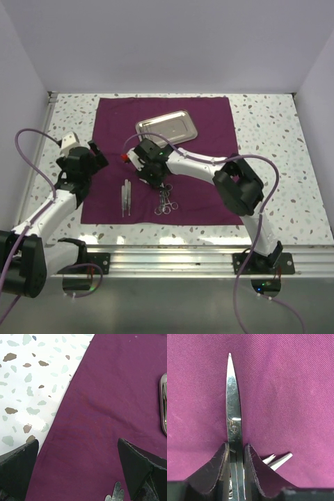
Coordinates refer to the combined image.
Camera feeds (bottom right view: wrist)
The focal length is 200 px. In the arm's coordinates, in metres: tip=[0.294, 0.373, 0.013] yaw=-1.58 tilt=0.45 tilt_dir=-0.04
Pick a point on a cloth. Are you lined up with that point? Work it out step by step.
Cloth: at (316, 374)
Where the gripper would land: (237, 447)
Offset right in the picture ≈ 0.050 m
Offset up in the picture ≈ 0.054 m
Picture right, in the arm's axes = (cos(yaw), sin(yaw)) = (cos(-1.58), sin(-1.58)) = (-0.009, -1.000)
Picture up, in the arm's axes = (-sin(yaw), cos(yaw)) = (1.000, -0.009)
Move = offset right · picture right + offset up · picture up = 0.050 · (-0.009, -1.000) + 0.054 · (1.000, -0.009) = (0.054, -0.050) m
Target = tip + move = (0.294, 0.373) + (0.054, -0.050) = (0.348, 0.323) m
Distance to move = √(0.054² + (-0.050)²) = 0.074 m
Lined up (within 0.02 m)? 0.074 ≥ 0.02, so no
